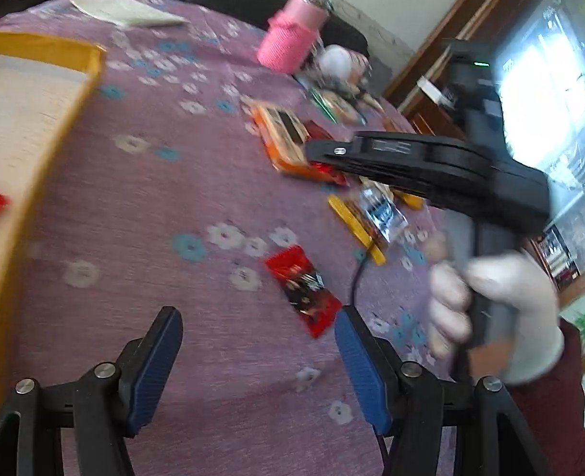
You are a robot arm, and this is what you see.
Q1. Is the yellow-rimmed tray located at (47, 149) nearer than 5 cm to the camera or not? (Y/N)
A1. N.

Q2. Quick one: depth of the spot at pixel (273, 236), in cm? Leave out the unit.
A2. 22.9

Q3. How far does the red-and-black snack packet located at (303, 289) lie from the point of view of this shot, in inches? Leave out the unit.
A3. 8.1

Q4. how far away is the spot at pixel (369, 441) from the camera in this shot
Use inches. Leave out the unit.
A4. 6.5

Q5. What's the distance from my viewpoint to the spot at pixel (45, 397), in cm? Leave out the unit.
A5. 5.4

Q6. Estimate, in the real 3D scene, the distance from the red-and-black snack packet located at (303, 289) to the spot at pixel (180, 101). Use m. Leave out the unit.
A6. 0.222

